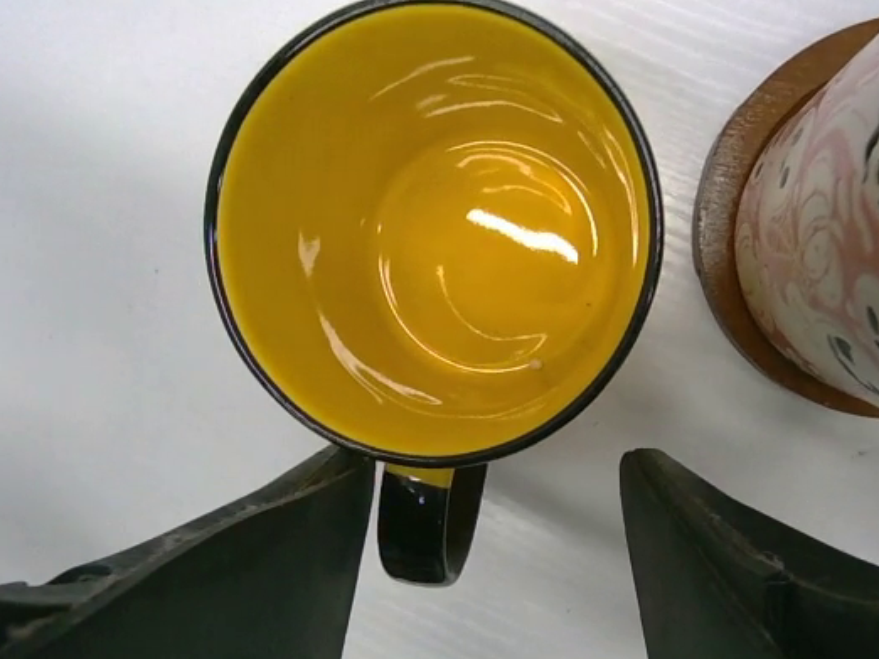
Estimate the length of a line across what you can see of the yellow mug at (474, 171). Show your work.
Physical span ≈ 8.3 cm
Opposite edges: (290, 412), (575, 41)
Apparent span = √((575 − 290)² + (412 − 41)²) = 468 px
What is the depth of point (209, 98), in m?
0.21
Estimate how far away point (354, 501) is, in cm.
13.7
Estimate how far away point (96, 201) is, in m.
0.22
